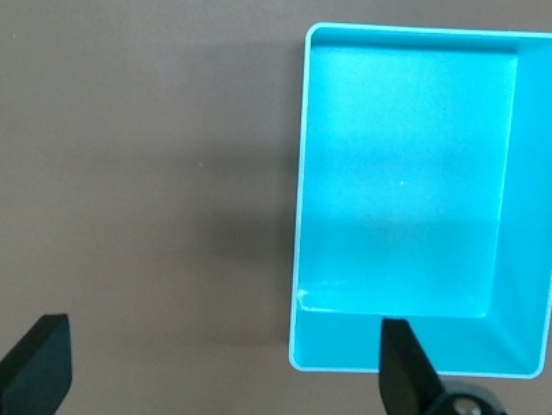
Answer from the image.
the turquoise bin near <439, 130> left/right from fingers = 19.8 cm to the right
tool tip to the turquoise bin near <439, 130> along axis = 39.4 cm
